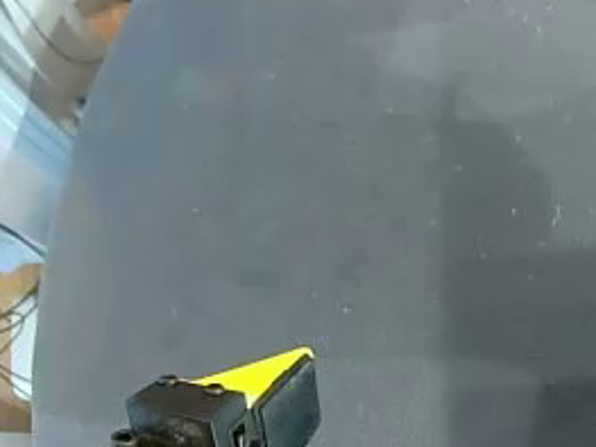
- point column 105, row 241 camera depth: 32 centimeters
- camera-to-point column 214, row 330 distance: 28 centimeters
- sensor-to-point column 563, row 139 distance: 24 centimeters
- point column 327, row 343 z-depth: 25 centimeters
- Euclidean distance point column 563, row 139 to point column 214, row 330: 24 centimeters
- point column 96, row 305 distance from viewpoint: 31 centimeters
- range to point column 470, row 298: 23 centimeters
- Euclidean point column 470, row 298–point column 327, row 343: 8 centimeters
